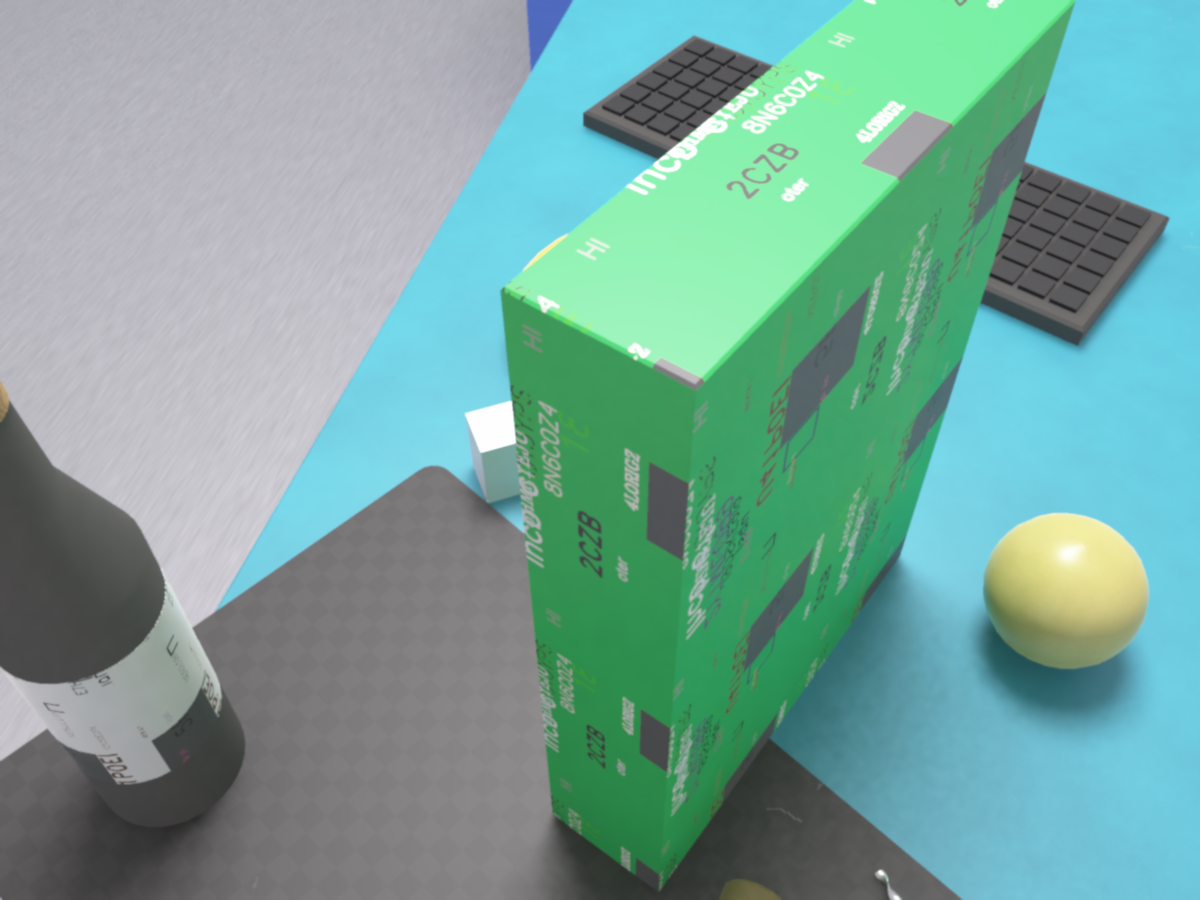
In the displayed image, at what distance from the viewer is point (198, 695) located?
17.06 inches

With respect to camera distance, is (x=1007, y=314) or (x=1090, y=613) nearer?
(x=1090, y=613)

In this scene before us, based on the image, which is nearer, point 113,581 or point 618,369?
point 618,369

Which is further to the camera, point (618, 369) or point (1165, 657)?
point (1165, 657)

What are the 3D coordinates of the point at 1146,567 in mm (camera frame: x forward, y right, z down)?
(545, 260, 56)

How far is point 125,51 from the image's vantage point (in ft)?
8.062

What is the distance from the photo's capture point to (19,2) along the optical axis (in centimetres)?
260.4

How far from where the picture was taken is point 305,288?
1.940 metres

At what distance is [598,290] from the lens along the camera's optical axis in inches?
10.03

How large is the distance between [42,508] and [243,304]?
1.647 m

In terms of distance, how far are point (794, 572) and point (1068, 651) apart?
16.3 cm

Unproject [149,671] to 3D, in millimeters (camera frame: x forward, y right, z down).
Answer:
(399, -157, 77)

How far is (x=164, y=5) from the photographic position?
2.588 m

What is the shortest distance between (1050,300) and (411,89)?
193.0 centimetres

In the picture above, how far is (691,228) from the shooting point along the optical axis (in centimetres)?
26.9

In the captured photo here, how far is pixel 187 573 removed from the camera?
1554 millimetres

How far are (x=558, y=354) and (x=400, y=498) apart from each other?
0.335m

